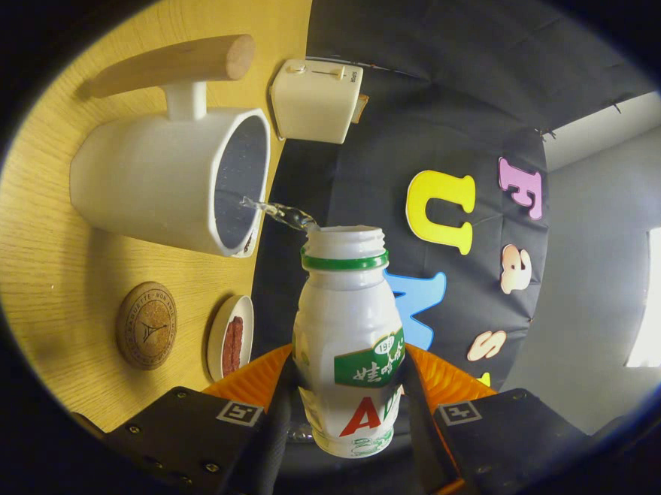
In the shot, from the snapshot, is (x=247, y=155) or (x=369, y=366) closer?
(x=369, y=366)

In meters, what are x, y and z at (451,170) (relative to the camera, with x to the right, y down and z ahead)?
(0.502, -0.379, 0.902)

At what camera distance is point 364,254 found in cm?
9.8

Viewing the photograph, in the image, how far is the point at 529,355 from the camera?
98.3 centimetres

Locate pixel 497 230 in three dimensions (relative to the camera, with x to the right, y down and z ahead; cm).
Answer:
(73.5, -8.7, 91.2)

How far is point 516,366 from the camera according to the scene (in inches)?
37.85

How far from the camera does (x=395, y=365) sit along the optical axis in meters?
0.102

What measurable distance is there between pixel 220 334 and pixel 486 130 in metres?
1.410

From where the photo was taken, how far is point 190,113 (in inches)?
2.74

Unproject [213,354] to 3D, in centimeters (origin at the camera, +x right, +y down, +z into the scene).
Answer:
(-16.8, 16.9, 28.7)

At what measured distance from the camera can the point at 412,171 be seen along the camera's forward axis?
0.878 metres

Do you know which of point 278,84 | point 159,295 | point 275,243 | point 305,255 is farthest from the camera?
point 275,243

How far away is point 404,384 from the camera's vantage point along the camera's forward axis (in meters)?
0.105

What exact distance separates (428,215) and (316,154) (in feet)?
1.607

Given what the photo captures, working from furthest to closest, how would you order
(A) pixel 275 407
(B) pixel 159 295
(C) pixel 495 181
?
(C) pixel 495 181 → (B) pixel 159 295 → (A) pixel 275 407

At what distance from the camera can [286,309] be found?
793 millimetres

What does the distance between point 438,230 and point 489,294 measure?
1.343 ft

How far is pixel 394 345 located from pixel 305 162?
843mm

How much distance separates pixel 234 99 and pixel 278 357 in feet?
1.214

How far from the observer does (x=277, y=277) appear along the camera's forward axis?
31.31 inches

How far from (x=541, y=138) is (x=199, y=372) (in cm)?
198.5

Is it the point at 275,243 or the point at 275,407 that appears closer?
the point at 275,407
